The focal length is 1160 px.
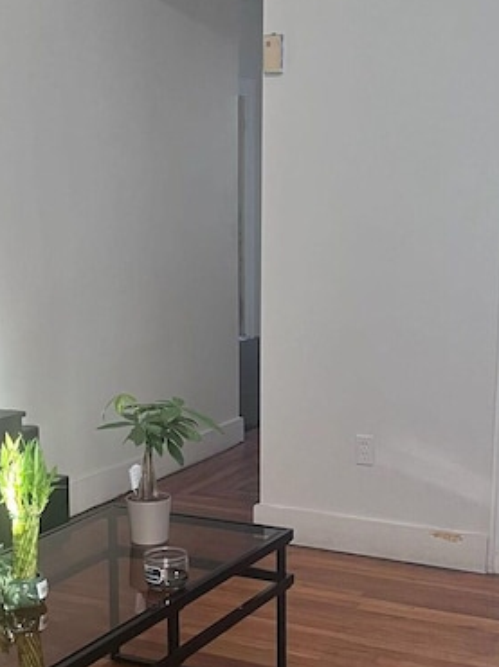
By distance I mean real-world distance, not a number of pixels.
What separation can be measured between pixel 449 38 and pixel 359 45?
319 mm

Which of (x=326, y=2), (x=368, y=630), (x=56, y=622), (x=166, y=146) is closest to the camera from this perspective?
(x=56, y=622)

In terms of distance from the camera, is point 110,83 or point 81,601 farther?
point 110,83

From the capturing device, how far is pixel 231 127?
585 cm

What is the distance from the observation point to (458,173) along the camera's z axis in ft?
13.1

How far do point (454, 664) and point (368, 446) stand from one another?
114 centimetres

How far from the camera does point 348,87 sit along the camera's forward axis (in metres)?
4.15

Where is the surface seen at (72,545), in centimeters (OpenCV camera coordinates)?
(-46, 55, 295)

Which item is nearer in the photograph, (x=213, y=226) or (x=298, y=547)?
(x=298, y=547)

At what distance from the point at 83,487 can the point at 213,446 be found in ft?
3.63

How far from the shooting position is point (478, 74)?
393 cm

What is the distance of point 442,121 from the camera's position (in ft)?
13.1

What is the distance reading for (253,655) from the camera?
330 centimetres

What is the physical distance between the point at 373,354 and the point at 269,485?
0.67 meters

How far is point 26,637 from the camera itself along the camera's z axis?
91.5 inches

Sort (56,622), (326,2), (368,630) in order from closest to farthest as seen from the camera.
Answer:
(56,622)
(368,630)
(326,2)

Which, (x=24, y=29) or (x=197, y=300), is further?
(x=197, y=300)

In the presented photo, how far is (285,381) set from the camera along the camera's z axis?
4373 millimetres

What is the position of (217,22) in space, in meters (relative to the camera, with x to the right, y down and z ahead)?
(-0.16, -1.46, 5.64)

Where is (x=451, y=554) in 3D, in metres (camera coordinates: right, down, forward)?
(0.71, 0.78, 4.09)

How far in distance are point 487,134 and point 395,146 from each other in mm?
321

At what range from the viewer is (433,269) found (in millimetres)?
4061

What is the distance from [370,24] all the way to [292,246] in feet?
2.64
